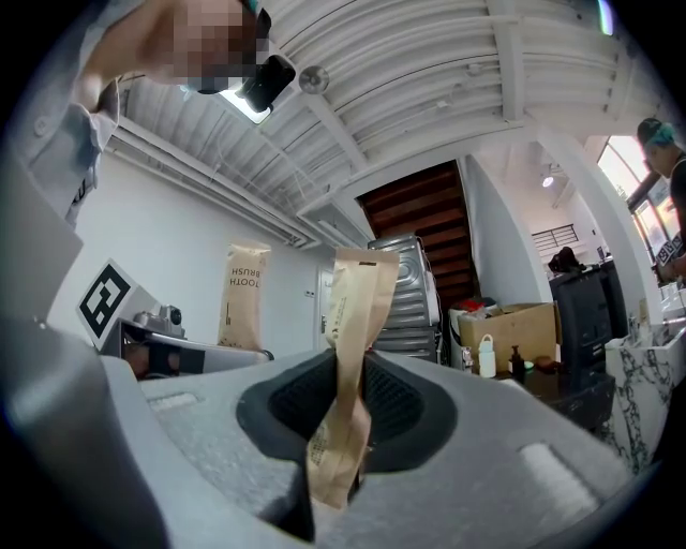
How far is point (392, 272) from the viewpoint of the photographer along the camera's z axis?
0.115 m

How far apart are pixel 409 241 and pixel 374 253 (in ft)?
4.577

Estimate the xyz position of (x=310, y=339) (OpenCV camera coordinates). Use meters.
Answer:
(-0.644, 1.190, 2.597)

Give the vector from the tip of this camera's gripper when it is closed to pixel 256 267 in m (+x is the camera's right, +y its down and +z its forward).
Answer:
(-0.091, -0.055, 0.054)

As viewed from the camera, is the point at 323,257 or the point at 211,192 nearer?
the point at 211,192

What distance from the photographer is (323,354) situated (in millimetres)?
97

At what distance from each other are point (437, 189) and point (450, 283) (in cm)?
159.0

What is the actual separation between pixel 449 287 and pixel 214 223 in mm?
3843

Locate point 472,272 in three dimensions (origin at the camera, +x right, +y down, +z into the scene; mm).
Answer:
(1993, 57, 2249)

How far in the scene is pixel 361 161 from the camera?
5.036 ft

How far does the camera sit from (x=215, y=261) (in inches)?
66.03

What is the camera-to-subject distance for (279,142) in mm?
1385

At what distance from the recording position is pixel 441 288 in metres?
2.776

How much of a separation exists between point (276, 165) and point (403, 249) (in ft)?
5.720

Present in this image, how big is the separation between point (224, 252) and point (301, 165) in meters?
1.446

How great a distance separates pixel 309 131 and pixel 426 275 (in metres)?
1.784

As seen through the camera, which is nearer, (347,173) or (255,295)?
(255,295)

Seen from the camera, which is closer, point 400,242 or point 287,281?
point 400,242

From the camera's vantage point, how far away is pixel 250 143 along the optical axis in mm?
1334

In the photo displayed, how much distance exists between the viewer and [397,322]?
4.089 feet

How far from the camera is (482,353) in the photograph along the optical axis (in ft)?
2.115

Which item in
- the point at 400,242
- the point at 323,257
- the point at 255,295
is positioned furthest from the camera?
the point at 323,257

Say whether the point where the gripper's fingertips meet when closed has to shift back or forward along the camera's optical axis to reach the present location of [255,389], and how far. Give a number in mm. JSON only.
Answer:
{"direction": "back", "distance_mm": 55}

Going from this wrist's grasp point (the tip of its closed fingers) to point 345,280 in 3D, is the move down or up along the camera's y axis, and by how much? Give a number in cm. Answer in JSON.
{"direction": "up", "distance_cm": 4.5}

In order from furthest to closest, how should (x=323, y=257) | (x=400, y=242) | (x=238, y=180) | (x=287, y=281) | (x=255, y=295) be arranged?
1. (x=323, y=257)
2. (x=287, y=281)
3. (x=238, y=180)
4. (x=400, y=242)
5. (x=255, y=295)

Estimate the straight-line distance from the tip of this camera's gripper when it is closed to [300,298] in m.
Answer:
2.702

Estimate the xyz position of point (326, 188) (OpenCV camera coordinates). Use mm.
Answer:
(-279, -1040, 1943)
